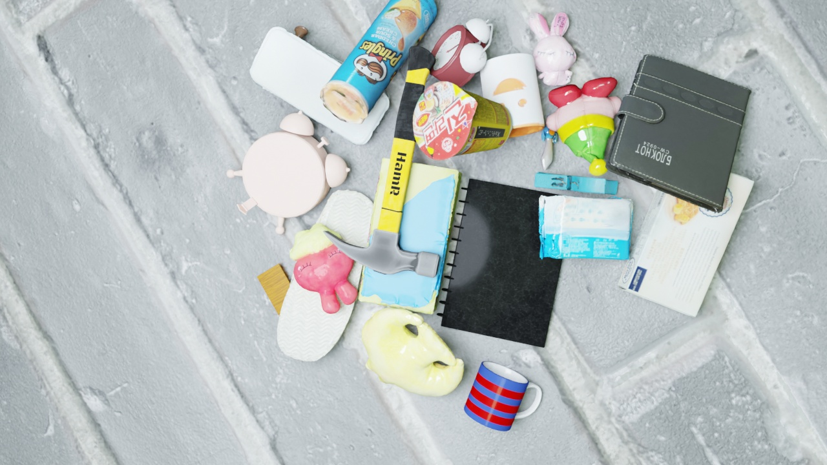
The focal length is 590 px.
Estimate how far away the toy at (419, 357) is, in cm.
88.5
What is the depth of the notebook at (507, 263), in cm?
90.4
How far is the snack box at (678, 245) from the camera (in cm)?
84.9
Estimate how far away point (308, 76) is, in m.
0.862
